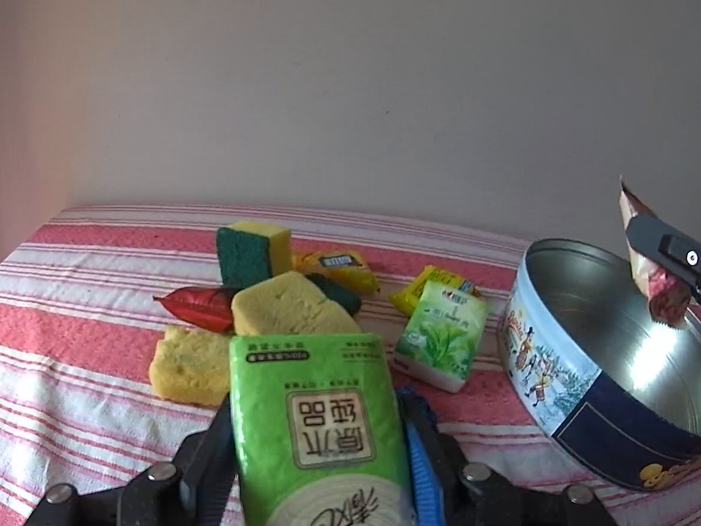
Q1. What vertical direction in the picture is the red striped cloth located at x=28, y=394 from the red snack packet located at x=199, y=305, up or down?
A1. Down.

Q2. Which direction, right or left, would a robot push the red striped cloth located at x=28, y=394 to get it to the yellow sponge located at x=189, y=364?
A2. Right.

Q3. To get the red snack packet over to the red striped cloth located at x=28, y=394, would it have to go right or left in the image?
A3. Left.

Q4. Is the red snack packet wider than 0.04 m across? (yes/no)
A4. No.

